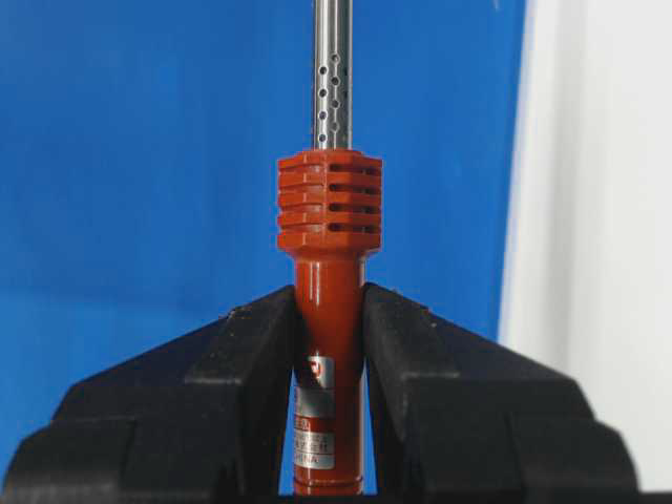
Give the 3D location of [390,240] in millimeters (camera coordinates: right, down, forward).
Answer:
(26, -9, 305)

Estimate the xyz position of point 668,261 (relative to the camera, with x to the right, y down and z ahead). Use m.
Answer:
(0.150, 0.000, 0.303)

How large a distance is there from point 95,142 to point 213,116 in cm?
5.2

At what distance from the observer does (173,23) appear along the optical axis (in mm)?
304

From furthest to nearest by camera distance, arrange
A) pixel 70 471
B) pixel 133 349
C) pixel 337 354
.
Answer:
pixel 133 349, pixel 337 354, pixel 70 471

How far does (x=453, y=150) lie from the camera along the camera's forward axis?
0.306m

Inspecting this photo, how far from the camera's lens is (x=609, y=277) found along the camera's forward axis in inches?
12.01

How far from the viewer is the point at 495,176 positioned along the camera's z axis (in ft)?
1.005

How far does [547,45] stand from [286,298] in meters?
0.223

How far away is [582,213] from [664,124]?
5.5 centimetres

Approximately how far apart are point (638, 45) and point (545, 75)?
0.044 meters

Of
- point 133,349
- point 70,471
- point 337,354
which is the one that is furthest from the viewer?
point 133,349

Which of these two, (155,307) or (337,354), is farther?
(155,307)

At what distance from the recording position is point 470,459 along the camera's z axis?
72 millimetres

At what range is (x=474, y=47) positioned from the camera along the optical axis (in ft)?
1.007

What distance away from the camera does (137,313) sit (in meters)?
0.292

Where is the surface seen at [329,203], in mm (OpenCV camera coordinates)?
(-1, -13, 151)

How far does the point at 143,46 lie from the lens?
0.302 metres

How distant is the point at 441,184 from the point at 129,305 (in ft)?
0.480

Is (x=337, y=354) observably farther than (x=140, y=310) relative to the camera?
No

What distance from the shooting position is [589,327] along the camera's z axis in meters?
0.305

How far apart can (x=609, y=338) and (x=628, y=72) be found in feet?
0.393

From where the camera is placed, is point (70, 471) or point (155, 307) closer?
point (70, 471)
